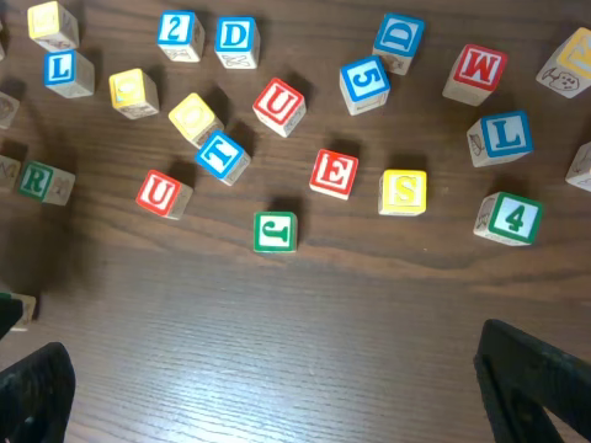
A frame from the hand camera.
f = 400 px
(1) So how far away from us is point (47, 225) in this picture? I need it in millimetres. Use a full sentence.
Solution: The camera depth at point (47, 225) is 351 mm.
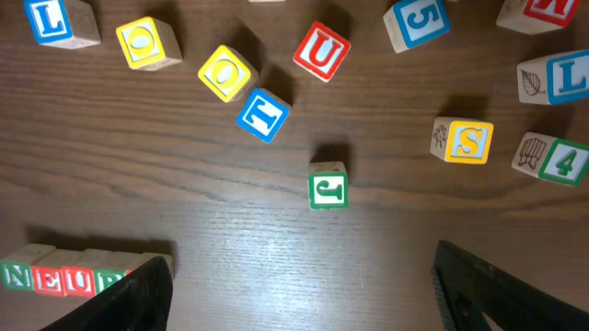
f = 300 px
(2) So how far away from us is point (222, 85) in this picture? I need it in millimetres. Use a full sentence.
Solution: The camera depth at point (222, 85) is 216 mm.
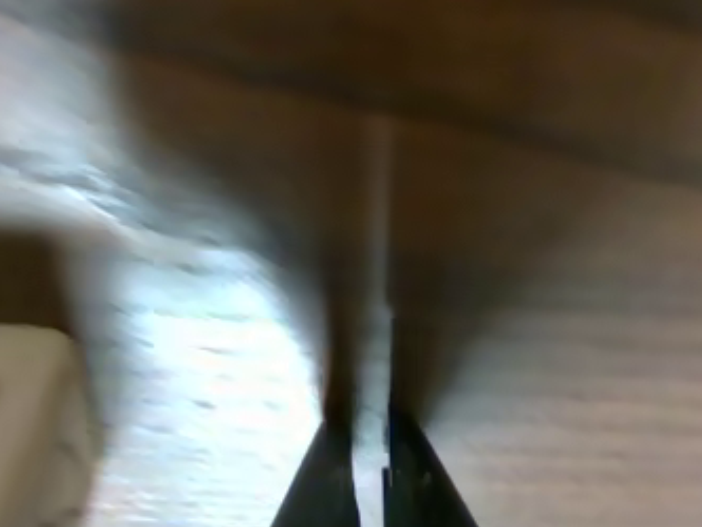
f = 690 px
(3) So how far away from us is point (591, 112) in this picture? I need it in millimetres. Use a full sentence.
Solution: The camera depth at point (591, 112) is 66 mm.
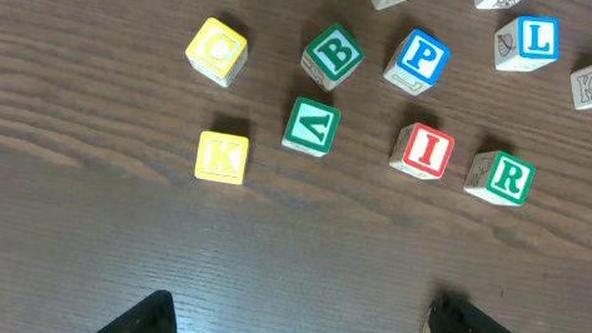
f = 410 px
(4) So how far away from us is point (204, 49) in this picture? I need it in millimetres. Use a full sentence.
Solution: The camera depth at point (204, 49) is 261 mm.
